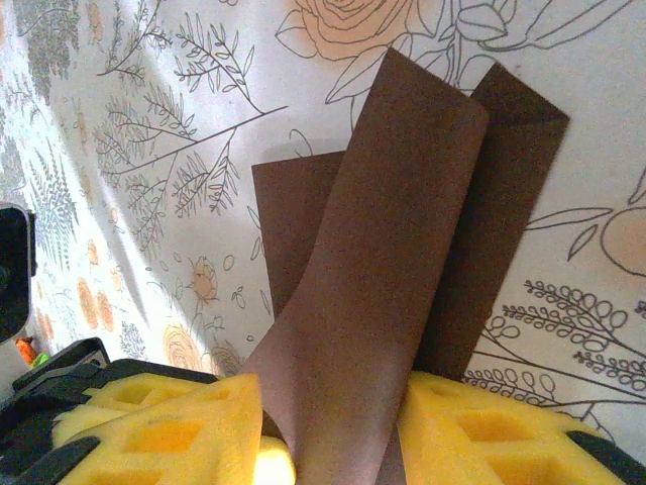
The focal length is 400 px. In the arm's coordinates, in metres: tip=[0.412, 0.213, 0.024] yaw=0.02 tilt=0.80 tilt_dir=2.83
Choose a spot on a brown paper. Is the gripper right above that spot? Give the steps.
Brown paper: pixel (333, 361)
Going straight down, the gripper lands at: (331, 392)
Offset right in the picture ≈ 0.001 m
Offset up in the picture ≈ 0.009 m
Picture right, in the arm's axes = (cos(yaw), sin(yaw)) = (cos(0.02), sin(0.02)) = (1.000, 0.020)
Picture up, in the arm's axes = (-sin(yaw), cos(yaw)) = (-0.020, 1.000)
Move = offset right × picture right + offset up × picture up = 0.001 × (1.000, 0.020) + 0.009 × (-0.020, 1.000) = (0.001, 0.009) m
Goal = tip + move = (0.412, 0.213) + (0.001, 0.009) = (0.413, 0.222) m
Length of the move = √(0.001² + 0.009²) = 0.009 m
Lined up (within 0.02 m)? 0.009 < 0.02, so yes
